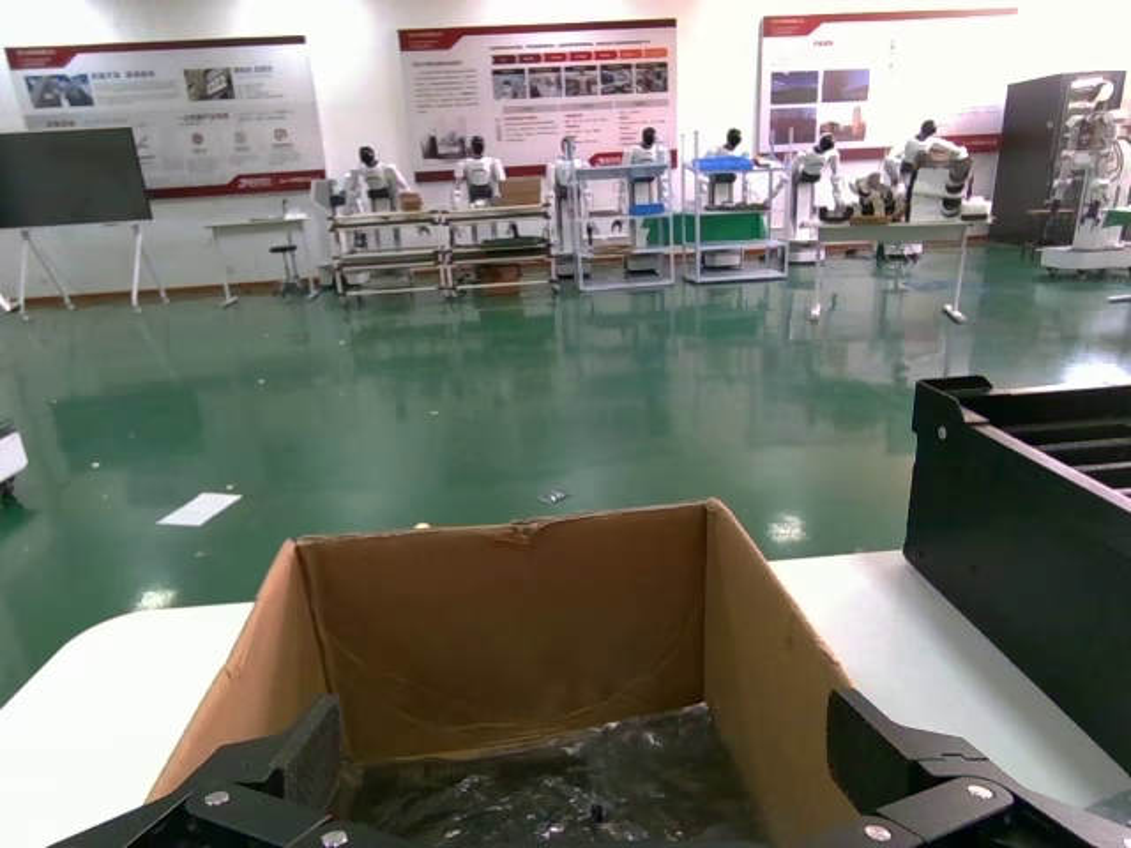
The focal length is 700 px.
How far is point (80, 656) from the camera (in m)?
0.54
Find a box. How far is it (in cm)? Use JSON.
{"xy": [462, 640], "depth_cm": 40.0}
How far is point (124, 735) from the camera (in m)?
0.46
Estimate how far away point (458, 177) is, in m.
6.06
